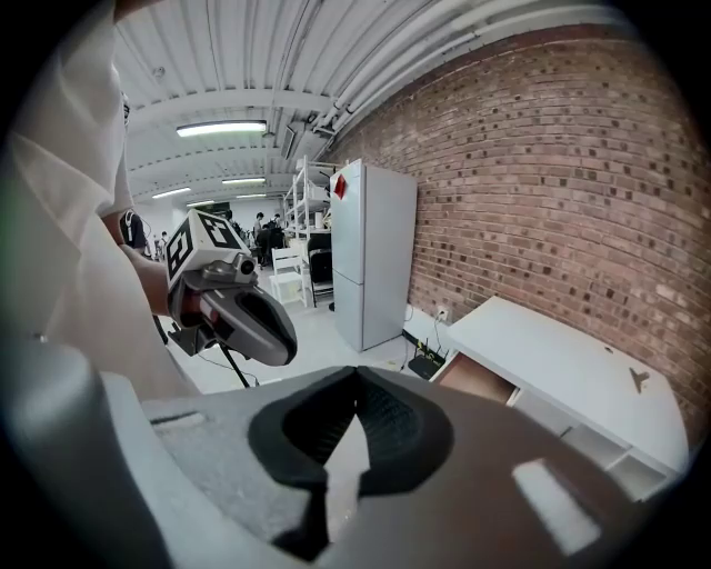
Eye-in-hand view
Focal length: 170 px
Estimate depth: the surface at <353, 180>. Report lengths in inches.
40.6

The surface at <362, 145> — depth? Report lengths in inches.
71.2

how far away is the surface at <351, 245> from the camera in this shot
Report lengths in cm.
122.5

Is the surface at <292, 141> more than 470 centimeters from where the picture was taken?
nope

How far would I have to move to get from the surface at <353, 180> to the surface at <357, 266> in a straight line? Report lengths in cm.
59.9

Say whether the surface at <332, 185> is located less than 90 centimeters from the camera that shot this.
nope

